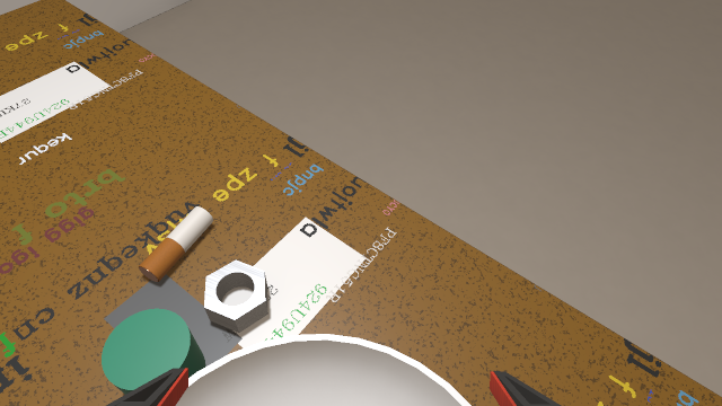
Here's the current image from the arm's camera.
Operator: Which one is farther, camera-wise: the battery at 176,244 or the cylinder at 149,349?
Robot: battery
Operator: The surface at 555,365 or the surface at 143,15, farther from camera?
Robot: surface at 143,15
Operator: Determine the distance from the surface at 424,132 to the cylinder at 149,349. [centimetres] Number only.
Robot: 138.5
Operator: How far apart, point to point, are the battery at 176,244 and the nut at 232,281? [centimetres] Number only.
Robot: 4.2
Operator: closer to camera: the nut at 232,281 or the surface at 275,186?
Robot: nut at 232,281
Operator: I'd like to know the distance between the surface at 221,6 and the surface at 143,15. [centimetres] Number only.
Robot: 31.3
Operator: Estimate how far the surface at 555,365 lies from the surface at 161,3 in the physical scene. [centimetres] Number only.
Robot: 203.7
